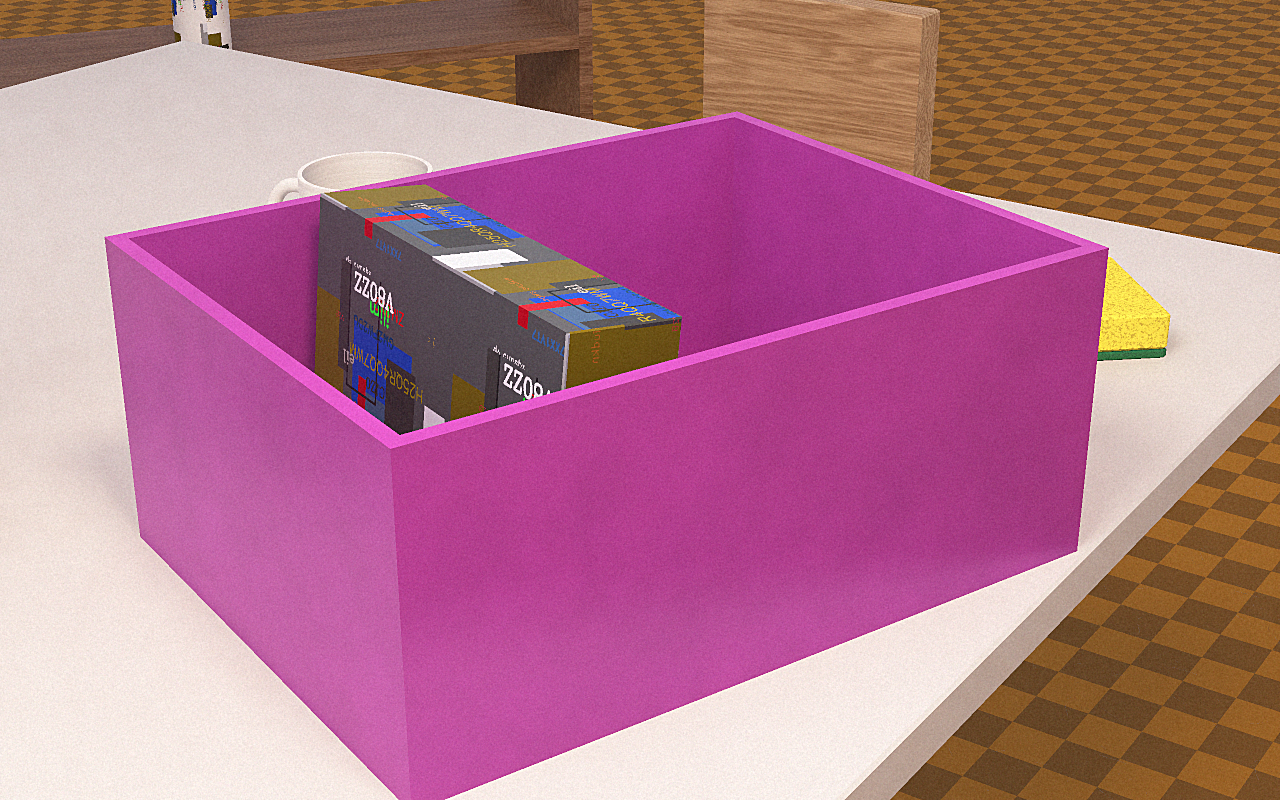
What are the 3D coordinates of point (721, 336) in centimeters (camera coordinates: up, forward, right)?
(4.0, 122.5, 5.1)

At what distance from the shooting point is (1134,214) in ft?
11.735

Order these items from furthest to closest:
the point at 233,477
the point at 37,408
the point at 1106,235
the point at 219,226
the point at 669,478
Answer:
1. the point at 1106,235
2. the point at 37,408
3. the point at 219,226
4. the point at 233,477
5. the point at 669,478

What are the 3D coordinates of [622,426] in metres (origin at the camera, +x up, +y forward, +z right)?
(-0.011, 0.813, -0.007)

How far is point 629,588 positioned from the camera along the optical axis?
2.779ft

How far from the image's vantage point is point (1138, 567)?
2.361 m

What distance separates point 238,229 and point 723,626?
13.09 inches

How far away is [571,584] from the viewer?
0.826 metres

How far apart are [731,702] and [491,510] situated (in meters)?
0.176

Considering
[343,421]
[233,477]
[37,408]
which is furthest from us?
[37,408]

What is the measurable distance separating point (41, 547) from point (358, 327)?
0.699 feet

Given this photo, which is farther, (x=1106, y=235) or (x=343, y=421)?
(x=1106, y=235)

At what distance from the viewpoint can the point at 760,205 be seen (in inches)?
46.06

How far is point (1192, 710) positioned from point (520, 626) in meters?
1.431

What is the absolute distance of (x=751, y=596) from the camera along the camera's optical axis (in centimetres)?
89.4

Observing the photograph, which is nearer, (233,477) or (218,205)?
(233,477)

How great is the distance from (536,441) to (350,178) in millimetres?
607

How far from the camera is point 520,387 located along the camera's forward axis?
867mm

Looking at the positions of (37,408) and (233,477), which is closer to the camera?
(233,477)

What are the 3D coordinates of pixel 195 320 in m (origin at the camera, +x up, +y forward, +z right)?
(0.037, 0.893, -0.204)

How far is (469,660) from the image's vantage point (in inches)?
31.80

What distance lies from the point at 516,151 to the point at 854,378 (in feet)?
2.801

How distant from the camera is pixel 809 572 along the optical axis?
911 millimetres
